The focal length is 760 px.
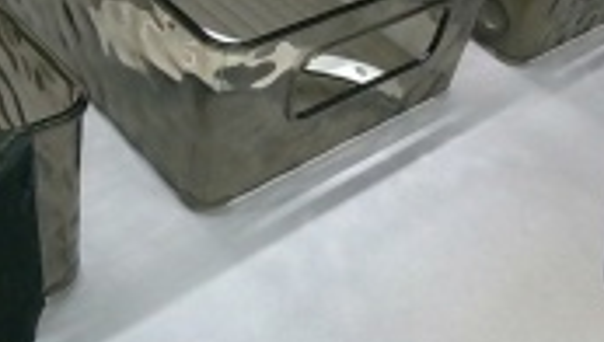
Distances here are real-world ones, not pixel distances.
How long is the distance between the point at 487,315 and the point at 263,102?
0.351ft

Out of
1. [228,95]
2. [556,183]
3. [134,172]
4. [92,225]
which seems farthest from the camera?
[556,183]

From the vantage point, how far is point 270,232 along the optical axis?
277 mm

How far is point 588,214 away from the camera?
0.316 meters

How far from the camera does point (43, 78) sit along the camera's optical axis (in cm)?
21.4

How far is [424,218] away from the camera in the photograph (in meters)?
0.297

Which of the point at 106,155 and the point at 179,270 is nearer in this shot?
the point at 179,270

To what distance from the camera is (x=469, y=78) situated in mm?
369

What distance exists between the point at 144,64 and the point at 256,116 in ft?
0.141

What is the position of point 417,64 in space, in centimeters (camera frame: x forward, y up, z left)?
(31.2, 4.4, -4.7)

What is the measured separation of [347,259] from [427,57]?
0.095m

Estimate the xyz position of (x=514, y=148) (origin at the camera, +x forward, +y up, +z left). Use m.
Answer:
(0.337, 0.010, -0.093)

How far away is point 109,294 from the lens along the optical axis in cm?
24.6

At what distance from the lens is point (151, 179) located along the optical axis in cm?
28.4

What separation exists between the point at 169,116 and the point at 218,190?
0.032m

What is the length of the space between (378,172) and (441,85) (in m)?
0.061

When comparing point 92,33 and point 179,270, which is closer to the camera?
point 179,270

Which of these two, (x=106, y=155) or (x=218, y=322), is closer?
(x=218, y=322)

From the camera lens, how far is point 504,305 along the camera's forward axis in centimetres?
27.4

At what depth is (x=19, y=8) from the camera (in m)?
0.326

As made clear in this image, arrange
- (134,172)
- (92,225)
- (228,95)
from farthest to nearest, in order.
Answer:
(134,172) → (92,225) → (228,95)

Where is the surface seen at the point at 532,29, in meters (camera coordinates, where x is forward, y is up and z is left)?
(0.372, 0.070, -0.112)

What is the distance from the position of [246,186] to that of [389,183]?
6.0 centimetres
